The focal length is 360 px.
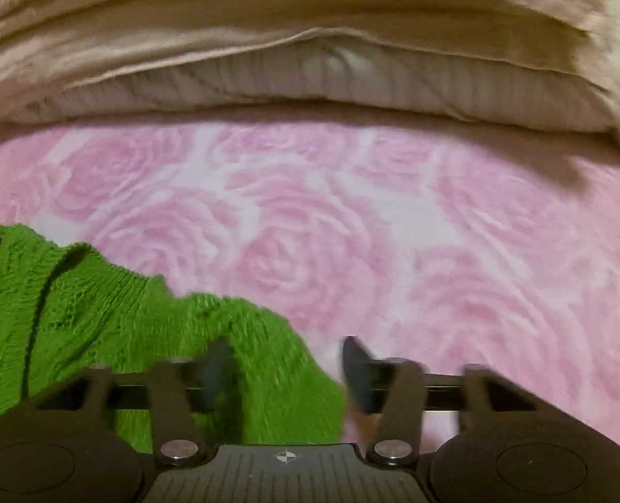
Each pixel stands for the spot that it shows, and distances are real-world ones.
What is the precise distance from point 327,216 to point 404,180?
0.06 meters

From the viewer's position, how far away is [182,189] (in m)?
0.24

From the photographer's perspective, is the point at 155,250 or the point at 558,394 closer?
the point at 558,394

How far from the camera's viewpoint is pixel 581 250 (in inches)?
7.18

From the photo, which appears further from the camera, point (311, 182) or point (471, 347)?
point (311, 182)

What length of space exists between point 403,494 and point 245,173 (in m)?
0.23

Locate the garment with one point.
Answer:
(44,320)

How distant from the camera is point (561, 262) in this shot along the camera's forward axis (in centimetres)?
17.8

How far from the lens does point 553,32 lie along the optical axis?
191 mm

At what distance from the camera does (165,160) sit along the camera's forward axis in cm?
26.7

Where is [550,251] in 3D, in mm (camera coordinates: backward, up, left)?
(-184, 0, -145)

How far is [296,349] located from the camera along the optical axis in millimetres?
134

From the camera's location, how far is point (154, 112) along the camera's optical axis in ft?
1.05

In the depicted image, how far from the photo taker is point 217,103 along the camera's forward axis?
303 millimetres

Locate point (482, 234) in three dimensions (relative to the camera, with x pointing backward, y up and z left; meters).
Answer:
(-0.196, 0.011, -0.101)

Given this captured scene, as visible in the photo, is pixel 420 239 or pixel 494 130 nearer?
pixel 420 239

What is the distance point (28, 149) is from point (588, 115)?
1.855 ft

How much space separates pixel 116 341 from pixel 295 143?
0.19 m
